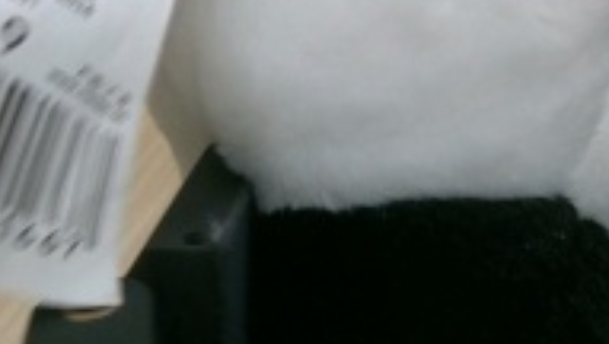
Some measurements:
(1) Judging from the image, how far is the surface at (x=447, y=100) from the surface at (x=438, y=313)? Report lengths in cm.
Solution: 2.4 cm
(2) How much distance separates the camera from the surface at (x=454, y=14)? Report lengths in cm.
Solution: 7.2 cm
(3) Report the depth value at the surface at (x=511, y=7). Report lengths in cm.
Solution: 7.1 cm
